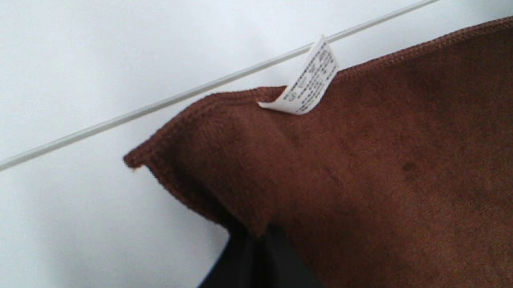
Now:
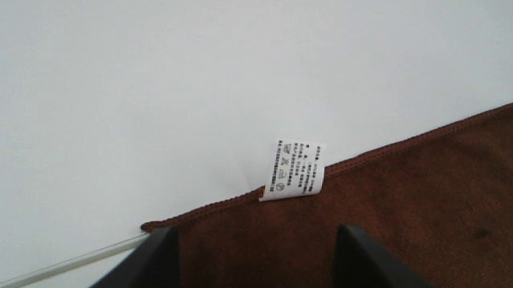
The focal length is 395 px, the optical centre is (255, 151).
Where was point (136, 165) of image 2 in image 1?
[77, 64]
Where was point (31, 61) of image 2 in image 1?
out of view
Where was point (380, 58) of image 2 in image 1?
out of view
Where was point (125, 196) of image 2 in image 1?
[71, 93]
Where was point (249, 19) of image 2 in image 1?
out of view
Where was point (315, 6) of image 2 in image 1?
out of view
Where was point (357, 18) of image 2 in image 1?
out of view
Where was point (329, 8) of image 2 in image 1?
out of view
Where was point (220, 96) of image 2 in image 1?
out of view
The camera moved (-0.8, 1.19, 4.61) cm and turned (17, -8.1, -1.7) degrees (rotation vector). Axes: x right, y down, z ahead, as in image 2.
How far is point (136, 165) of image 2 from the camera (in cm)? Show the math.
In image 1: (77, 64)
Lens distortion: small
Corrected for the turn = (77, 64) rotated by (-17, 8.1, 1.7) degrees = (145, 180)
Parallax in y = 180 - 165 = 15 px
Pixels from centre = 180 - 151 = 29 px
Depth = (focal length * move down - pixels from centre * move ahead) / parallax = (395 * 1.19 - 29 * 4.61) / 15 = (470.05 - 133.69) / 15 = 336.36 / 15 = 22.4 cm
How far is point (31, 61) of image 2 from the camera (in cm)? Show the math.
In image 1: out of view, so can't triangulate
Depth ~ 27.1 cm
